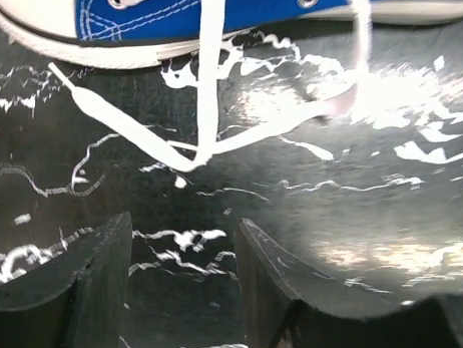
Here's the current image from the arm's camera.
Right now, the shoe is 4 in from the gripper tips.
